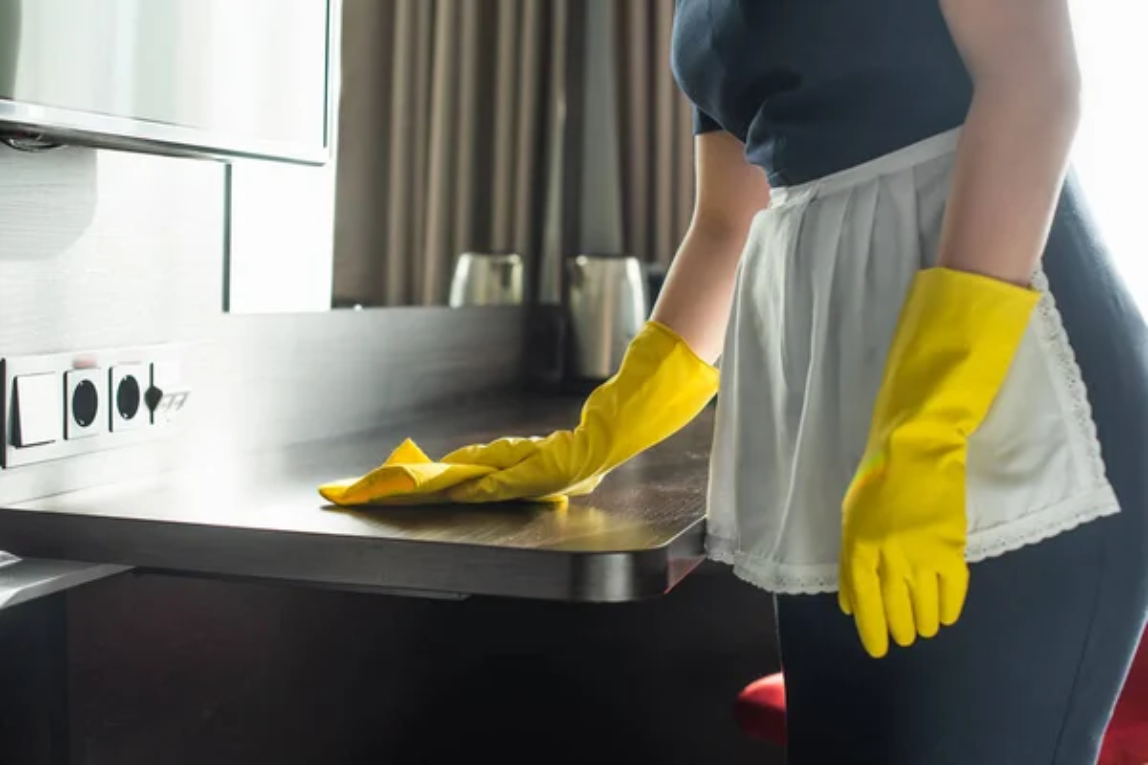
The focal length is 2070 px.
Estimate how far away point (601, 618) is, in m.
2.595
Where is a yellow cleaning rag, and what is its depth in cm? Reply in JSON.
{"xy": [404, 480], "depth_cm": 172.5}
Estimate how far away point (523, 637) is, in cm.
258.5
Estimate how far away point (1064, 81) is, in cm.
151.3
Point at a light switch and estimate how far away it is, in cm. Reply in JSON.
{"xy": [37, 410], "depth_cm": 177.2}
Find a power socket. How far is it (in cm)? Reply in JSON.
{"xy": [85, 404], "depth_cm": 183.8}
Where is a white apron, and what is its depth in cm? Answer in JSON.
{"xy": [838, 371], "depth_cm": 160.8}
